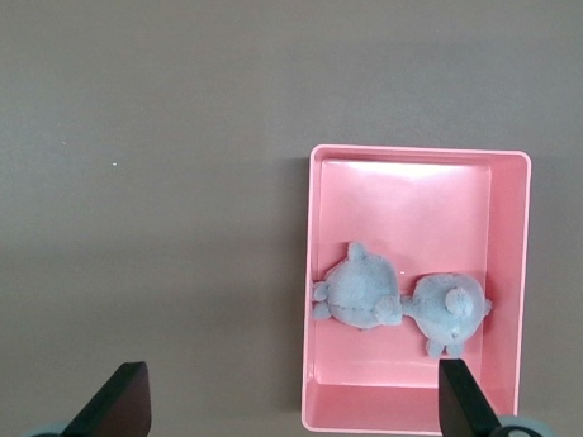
[request] How far back from the lens is the point at 510,107? Tell me briefly.
[reply] I'd say 600 mm.
[request] Please report the distance between the lens and the point at 41,354. Tell me briefly.
[reply] 682 mm or so.
[request] Checking: how far is the point at 510,107 from the point at 41,354? Tell me briefly.
[reply] Estimated: 694 mm.
[request] does the point at 496,394 sit further than 280 mm away from the lens
Write 1 for yes and 0 for no.
[reply] 1
